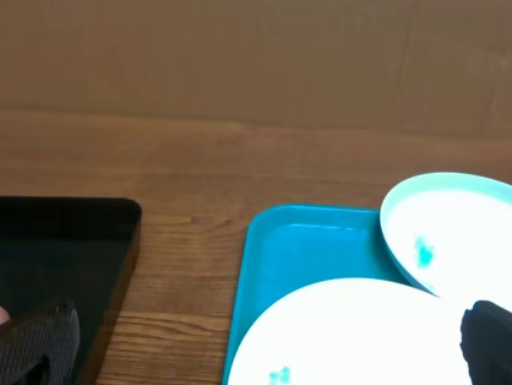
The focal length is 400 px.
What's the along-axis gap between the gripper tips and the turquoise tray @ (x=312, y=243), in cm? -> ~23.1 cm
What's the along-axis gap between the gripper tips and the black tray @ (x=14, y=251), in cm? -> ~20.1 cm
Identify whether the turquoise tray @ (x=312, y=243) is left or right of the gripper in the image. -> right
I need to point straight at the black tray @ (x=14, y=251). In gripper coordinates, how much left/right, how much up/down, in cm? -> left 21.9 cm, down 13.1 cm
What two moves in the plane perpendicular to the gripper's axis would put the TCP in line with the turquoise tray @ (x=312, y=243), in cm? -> right 3.7 cm, down 14.2 cm
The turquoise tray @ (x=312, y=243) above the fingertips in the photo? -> yes
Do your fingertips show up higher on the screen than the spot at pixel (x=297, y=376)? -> yes
